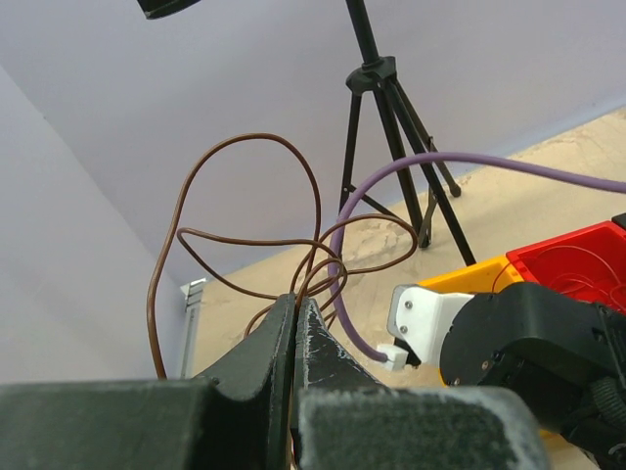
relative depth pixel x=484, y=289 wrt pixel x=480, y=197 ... -208 millimeters
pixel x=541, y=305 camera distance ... 181 millimeters
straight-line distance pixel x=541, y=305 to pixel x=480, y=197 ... 526 millimeters
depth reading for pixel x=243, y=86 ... 631 millimeters
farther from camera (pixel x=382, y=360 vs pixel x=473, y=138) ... pixel x=473, y=138
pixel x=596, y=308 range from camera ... 195 millimeters
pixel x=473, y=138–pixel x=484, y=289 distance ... 395 millimeters
